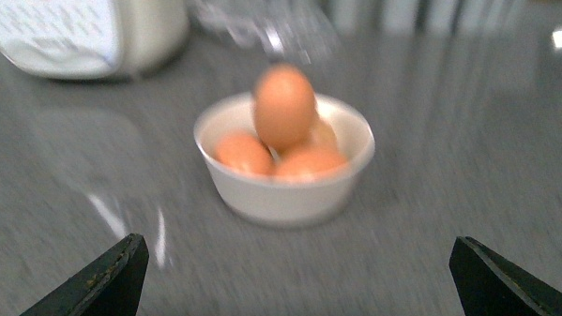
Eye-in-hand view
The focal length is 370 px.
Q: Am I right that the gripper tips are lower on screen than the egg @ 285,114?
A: Yep.
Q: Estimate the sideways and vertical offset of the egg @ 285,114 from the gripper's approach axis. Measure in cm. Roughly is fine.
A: The alignment correction needed for the egg @ 285,114 in the gripper frame is 1 centimetre right and 2 centimetres down.
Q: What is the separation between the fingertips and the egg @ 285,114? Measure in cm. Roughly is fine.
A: About 14 centimetres straight-line.
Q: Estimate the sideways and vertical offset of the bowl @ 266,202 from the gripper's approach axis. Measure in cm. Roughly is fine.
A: Go 1 centimetre to the left and 6 centimetres down.
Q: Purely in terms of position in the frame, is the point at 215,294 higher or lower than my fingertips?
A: In the frame, the point at 215,294 appears lower than the fingertips.
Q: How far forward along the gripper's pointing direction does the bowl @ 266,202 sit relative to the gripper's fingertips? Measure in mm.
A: 106 millimetres in the pointing direction.
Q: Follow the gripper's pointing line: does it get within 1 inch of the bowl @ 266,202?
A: Nope.
